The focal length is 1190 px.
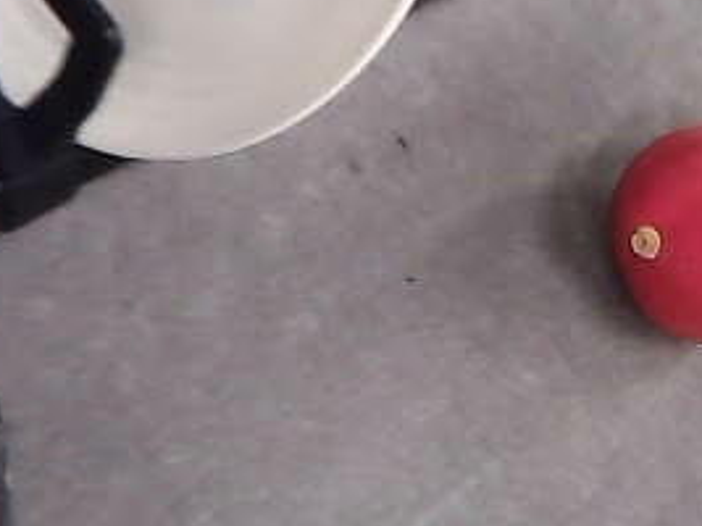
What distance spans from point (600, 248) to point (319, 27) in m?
0.170

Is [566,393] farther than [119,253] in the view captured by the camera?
Yes

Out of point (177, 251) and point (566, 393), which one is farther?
point (566, 393)

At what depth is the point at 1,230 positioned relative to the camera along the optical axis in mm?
372

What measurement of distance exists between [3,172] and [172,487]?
104 mm

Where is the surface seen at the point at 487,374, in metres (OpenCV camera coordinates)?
(0.047, 0.038, 0.411)

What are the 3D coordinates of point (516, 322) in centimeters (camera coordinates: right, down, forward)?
(5.9, 2.1, 42.5)

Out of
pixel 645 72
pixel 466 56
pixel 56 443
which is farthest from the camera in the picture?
pixel 645 72

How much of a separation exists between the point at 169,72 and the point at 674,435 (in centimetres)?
21.9

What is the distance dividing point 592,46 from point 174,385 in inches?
9.69

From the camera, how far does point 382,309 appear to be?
0.408 metres

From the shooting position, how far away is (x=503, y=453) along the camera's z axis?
0.400 m

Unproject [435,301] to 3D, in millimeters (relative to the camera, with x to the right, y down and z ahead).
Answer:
(29, 13, 417)

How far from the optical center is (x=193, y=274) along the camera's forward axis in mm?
389

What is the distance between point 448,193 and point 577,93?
0.290 ft

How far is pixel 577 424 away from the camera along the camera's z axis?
0.416 meters

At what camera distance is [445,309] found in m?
0.417

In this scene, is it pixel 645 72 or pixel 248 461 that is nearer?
pixel 248 461

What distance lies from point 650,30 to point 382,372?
22.6cm

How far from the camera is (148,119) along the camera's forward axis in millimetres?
363

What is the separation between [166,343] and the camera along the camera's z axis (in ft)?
1.231

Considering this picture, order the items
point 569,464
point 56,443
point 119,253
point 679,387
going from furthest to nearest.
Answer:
point 679,387 > point 569,464 > point 119,253 > point 56,443

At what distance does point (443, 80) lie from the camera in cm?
46.6
